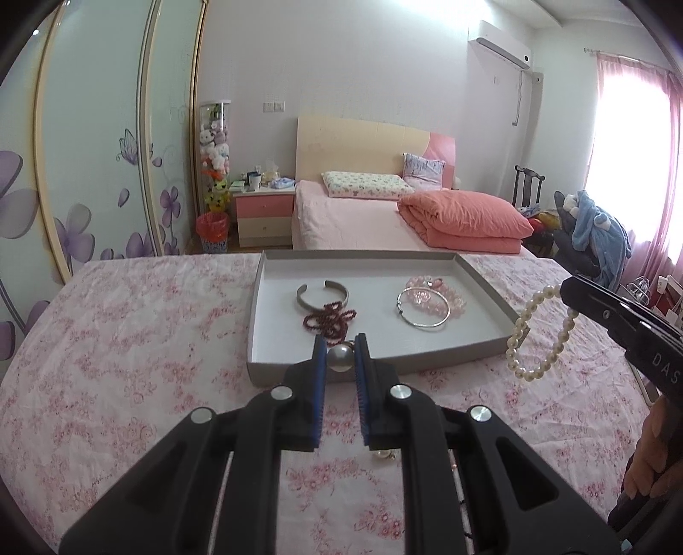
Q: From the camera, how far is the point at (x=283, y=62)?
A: about 5.0 feet
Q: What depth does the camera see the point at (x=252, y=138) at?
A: about 6.1 feet
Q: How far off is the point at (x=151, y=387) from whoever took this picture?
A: about 0.6 feet
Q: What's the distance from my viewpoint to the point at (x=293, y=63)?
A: about 5.1 feet
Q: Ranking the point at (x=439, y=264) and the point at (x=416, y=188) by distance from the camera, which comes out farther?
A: the point at (x=416, y=188)
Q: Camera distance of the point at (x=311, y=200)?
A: about 5.5 feet
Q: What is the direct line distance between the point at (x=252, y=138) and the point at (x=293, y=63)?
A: about 2.4 feet
